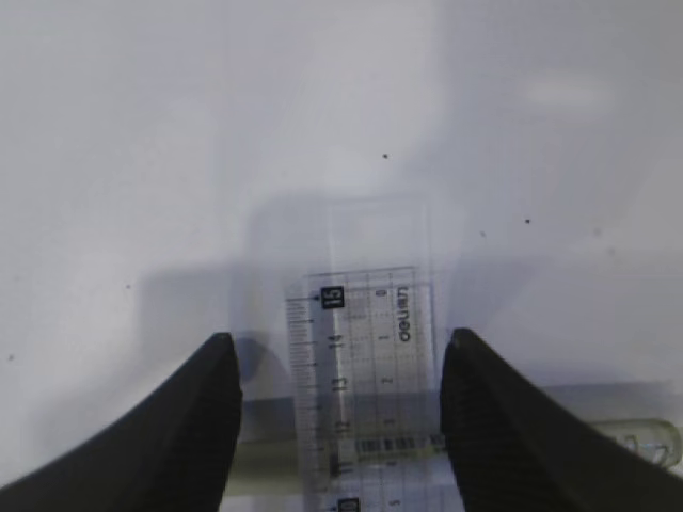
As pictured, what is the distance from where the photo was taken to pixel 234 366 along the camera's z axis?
11.0 centimetres

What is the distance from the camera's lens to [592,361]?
0.440 feet

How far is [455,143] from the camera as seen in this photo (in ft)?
0.41

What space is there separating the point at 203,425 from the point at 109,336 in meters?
0.05

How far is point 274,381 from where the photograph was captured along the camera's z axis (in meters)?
0.13

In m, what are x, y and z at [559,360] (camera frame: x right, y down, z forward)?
(0.055, 0.031, 0.133)

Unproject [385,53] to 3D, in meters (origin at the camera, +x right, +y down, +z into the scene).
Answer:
(0.010, -0.042, 0.121)

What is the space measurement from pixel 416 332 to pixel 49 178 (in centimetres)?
9.2

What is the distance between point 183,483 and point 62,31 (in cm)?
9.7

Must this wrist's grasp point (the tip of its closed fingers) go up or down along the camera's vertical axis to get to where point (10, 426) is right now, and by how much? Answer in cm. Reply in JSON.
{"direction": "down", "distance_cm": 2.0}

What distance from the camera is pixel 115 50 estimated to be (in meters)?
0.12

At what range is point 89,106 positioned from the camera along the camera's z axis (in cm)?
11.8

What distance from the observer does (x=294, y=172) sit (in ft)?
0.40

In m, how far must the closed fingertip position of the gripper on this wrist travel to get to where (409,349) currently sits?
0.02

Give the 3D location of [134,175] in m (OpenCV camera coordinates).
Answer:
(-0.048, -0.014, 0.121)

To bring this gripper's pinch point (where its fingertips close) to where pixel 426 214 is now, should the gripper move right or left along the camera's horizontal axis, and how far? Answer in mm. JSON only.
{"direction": "right", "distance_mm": 21}

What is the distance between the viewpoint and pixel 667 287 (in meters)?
0.13

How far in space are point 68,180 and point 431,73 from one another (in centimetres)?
8.7

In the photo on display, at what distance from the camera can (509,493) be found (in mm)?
81

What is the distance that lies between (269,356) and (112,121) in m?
0.07

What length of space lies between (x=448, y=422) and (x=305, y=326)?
0.04 meters

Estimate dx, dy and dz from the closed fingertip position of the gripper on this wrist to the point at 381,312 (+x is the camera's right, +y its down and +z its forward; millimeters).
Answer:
(10, -8, 0)
